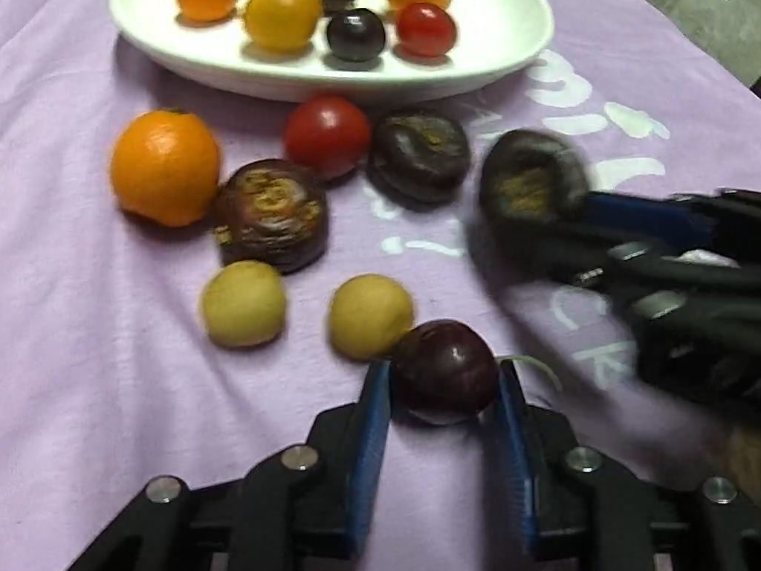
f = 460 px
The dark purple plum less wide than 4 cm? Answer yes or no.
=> Yes.
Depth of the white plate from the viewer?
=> 24.3 cm.
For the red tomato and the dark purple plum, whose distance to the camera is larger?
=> The red tomato.
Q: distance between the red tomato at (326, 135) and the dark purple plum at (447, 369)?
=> 9.1 cm.
